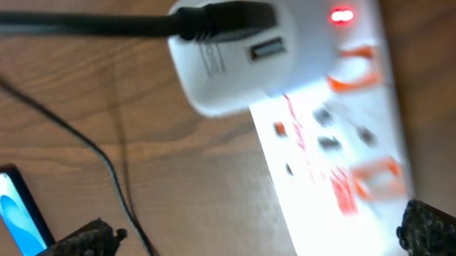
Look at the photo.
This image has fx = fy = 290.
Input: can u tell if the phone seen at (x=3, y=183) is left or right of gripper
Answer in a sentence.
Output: With the gripper as reference, the phone seen at (x=3, y=183) sits to the left.
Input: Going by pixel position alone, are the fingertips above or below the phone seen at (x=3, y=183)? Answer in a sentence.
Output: The fingertips appear below the phone seen at (x=3, y=183) in the picture.
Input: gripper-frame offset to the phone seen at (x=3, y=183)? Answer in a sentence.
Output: In the end effector's own frame, reaching the phone seen at (x=3, y=183) takes a move of 27.5 cm to the left, 12.0 cm down and 19.7 cm forward.
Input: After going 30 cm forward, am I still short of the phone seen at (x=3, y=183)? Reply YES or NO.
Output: NO
